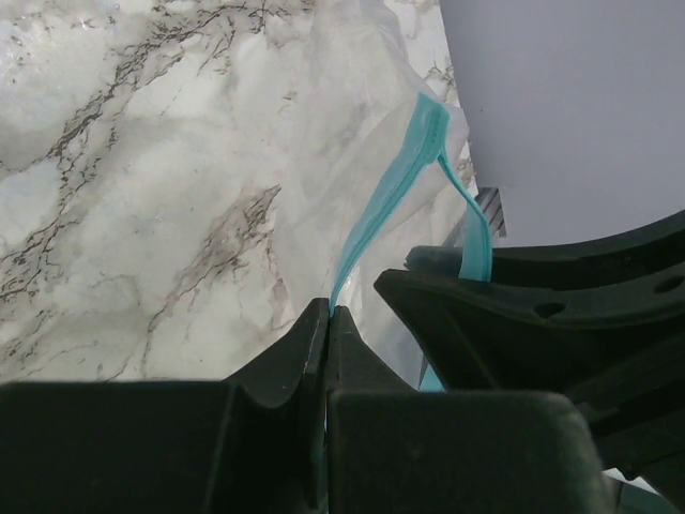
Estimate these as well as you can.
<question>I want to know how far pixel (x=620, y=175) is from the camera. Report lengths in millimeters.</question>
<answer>503 mm</answer>
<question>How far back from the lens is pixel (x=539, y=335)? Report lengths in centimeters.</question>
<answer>14.1 cm</answer>
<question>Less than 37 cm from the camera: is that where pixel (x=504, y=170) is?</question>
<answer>no</answer>
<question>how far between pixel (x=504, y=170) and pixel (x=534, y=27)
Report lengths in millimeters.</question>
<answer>190 mm</answer>
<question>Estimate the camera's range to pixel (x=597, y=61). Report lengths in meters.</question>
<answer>0.435 m</answer>
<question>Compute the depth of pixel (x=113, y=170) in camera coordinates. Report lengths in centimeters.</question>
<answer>22.6 cm</answer>
